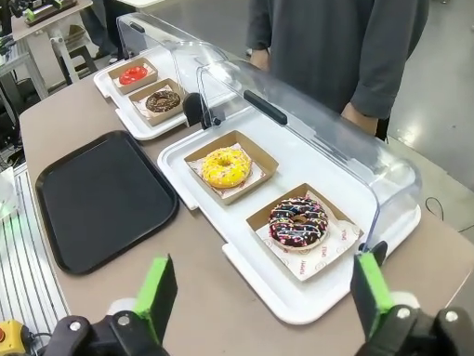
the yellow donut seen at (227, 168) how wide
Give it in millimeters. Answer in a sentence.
For the yellow donut seen at (227, 168), the width is 98 mm.

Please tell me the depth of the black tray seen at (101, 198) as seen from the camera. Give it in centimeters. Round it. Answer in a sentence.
The camera sees the black tray seen at (101, 198) at a depth of 64 cm.

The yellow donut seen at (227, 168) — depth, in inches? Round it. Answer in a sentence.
The z-distance from the camera to the yellow donut seen at (227, 168) is 24 in.

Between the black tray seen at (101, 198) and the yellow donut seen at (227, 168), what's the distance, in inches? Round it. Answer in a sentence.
From the black tray seen at (101, 198) to the yellow donut seen at (227, 168) it is 11 in.

